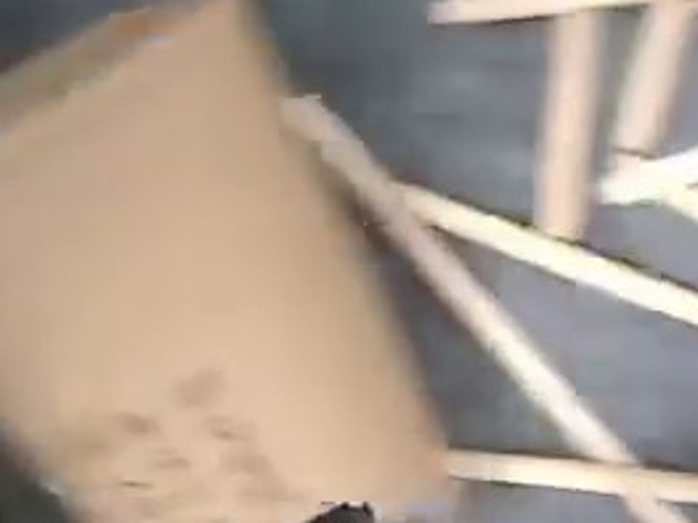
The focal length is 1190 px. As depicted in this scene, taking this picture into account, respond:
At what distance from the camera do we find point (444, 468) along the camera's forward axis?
0.221 metres

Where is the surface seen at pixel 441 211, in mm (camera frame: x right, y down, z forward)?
(17, -9, 214)

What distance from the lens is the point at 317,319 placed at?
7.45 inches

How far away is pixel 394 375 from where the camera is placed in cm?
20.5

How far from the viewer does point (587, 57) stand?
0.206m

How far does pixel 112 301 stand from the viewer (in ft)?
0.578

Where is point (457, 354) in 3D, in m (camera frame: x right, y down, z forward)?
(0.020, 0.017, 0.222)

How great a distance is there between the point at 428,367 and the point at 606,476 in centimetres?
4.0

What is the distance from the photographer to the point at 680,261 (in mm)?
215

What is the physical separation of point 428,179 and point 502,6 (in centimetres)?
3.2

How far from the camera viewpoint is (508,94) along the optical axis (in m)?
0.210

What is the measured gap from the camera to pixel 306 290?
0.618 feet

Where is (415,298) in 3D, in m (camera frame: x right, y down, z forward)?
(0.012, 0.007, 0.220)

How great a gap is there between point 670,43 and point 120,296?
10.1 cm

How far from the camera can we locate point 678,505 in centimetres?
22.7

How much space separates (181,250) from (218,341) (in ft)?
0.048
